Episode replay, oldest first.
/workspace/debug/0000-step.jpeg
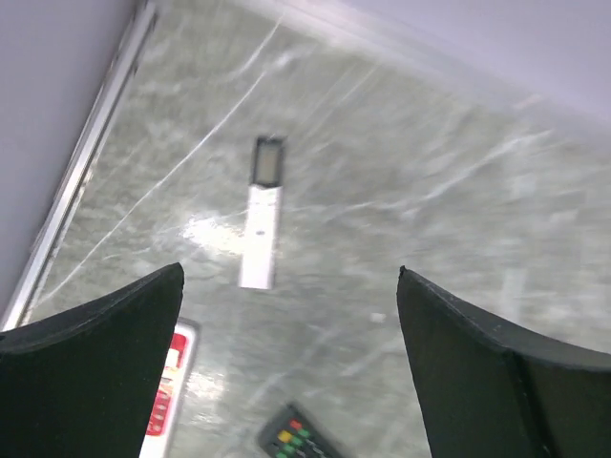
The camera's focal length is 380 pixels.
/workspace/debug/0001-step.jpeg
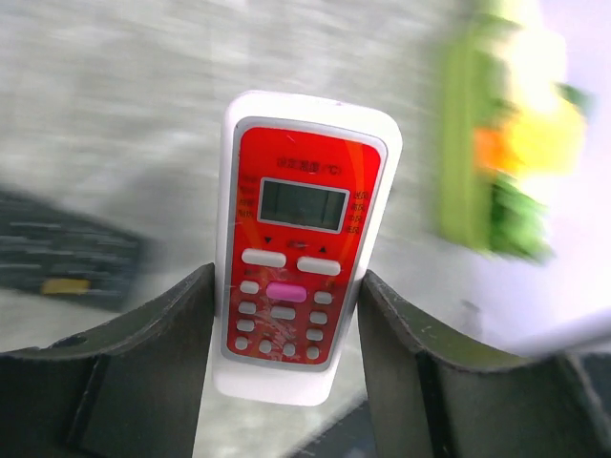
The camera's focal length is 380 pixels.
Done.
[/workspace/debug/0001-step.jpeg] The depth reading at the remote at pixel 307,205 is 0.117 metres.
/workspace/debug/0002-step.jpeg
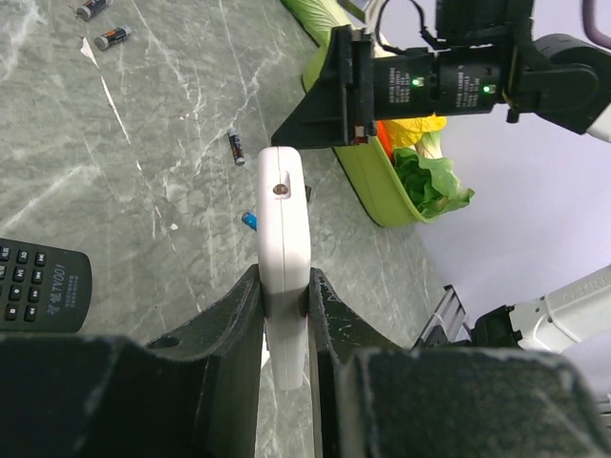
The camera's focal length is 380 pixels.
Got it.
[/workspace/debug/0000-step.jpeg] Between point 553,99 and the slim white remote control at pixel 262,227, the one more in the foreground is the slim white remote control at pixel 262,227.
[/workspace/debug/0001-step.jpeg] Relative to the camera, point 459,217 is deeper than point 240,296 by 0.399 metres.
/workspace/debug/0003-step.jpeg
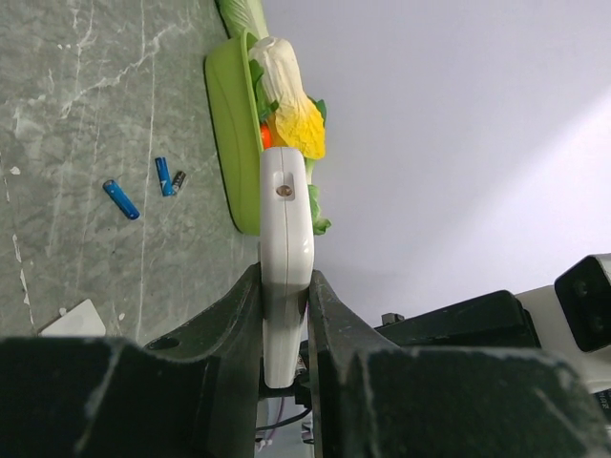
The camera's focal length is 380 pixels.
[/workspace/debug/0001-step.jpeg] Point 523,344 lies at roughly 0.756 metres from the camera.
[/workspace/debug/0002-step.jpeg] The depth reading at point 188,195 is 0.330 metres.
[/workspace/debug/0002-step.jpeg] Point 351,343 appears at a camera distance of 0.077 metres.
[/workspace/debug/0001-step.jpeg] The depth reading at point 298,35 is 0.347 metres.
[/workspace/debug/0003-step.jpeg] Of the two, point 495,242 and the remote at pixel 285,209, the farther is point 495,242.
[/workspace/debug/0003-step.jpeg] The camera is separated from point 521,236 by 0.796 metres.
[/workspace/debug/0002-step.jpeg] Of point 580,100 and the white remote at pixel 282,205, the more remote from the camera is point 580,100.
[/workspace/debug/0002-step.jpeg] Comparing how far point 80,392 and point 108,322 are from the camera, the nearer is point 80,392.
